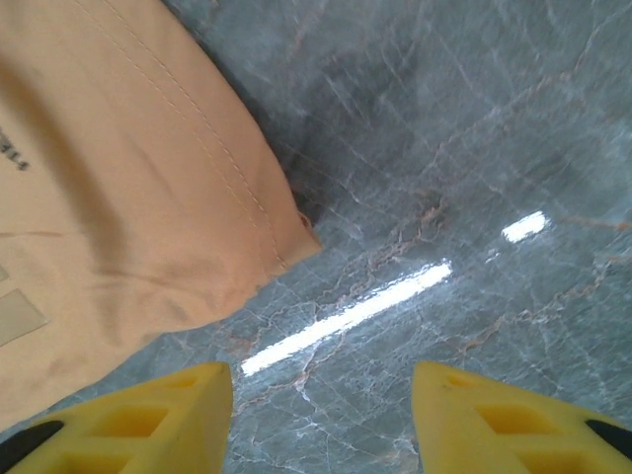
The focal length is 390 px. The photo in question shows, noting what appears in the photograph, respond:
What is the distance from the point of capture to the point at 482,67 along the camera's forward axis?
0.107 m

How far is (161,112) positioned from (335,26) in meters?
0.059

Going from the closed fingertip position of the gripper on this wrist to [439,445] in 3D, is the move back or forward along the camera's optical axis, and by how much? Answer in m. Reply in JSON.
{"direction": "back", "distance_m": 0.019}

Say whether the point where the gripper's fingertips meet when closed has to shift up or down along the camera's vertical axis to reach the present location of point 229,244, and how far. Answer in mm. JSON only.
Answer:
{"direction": "up", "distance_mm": 32}

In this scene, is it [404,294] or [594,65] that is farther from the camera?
[404,294]

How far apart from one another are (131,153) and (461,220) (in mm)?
109

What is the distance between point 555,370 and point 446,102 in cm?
10.4

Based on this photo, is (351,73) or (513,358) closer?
(351,73)

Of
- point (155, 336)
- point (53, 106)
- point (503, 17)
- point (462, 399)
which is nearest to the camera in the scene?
point (462, 399)

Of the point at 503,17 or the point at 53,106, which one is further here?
the point at 53,106

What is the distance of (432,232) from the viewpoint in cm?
12.5

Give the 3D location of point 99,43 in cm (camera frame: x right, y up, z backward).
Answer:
(-6.6, 5.7, -11.4)

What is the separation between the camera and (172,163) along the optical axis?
125mm

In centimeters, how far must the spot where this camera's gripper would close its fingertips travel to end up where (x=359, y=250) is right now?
4.9

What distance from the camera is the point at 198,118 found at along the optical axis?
0.119 meters

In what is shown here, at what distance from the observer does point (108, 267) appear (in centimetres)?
14.1

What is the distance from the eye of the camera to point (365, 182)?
12.2cm

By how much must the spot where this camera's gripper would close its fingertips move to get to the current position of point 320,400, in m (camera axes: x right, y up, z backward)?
(0.000, -0.032, -0.062)

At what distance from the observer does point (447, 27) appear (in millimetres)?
104

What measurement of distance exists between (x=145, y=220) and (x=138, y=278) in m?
0.023

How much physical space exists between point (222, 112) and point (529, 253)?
107 mm

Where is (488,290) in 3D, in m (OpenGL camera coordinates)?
(0.057, -0.019, -0.130)

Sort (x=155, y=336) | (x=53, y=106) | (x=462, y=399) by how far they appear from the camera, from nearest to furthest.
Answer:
(x=462, y=399)
(x=53, y=106)
(x=155, y=336)

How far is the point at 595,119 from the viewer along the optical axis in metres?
0.108

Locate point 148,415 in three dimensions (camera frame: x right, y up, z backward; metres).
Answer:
(-0.032, -0.034, -0.071)

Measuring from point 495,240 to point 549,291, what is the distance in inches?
1.06

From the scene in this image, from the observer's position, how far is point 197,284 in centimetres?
13.5
